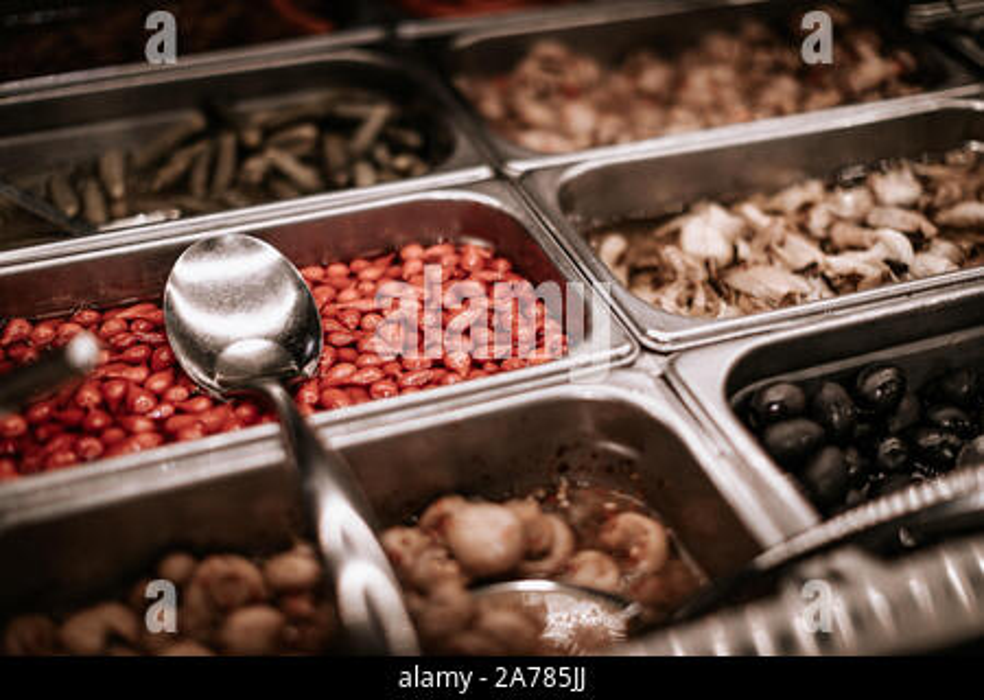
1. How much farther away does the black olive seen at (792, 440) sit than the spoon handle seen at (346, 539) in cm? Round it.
The black olive seen at (792, 440) is farther by 7 cm.
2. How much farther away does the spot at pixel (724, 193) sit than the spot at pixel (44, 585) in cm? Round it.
The spot at pixel (724, 193) is farther by 22 cm.
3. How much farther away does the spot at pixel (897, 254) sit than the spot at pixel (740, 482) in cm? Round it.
The spot at pixel (897, 254) is farther by 15 cm.
